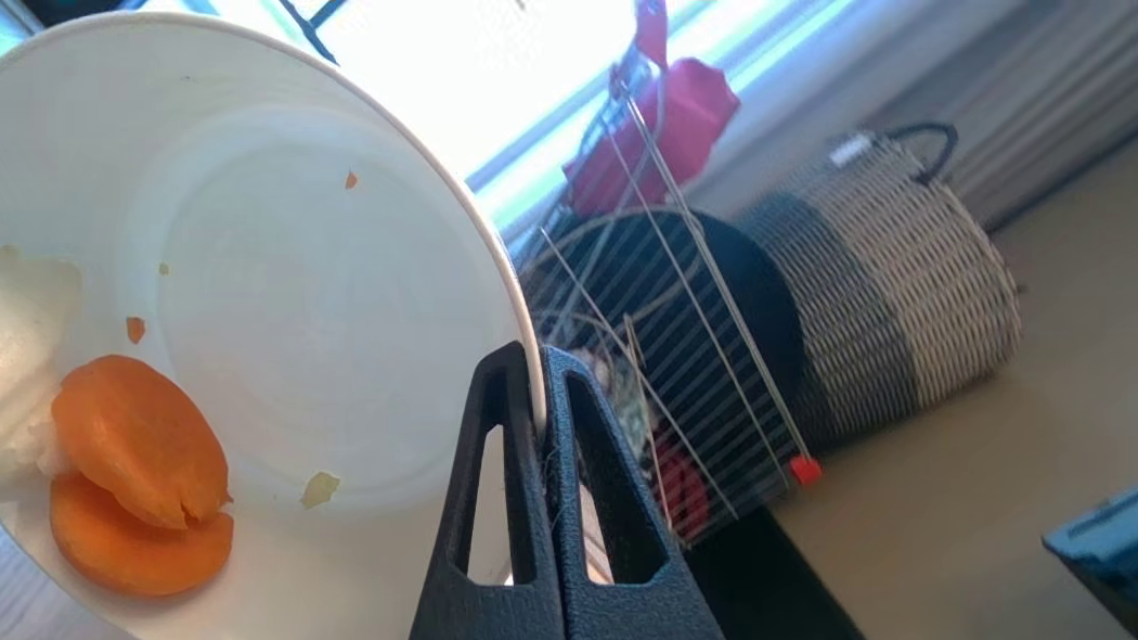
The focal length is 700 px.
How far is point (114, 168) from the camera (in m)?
0.143
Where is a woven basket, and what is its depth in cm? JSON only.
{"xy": [877, 244], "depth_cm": 90.9}
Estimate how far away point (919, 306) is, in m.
0.900
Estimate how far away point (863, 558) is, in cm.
87.8
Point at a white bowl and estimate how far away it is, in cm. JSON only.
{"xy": [154, 143], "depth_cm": 14.2}
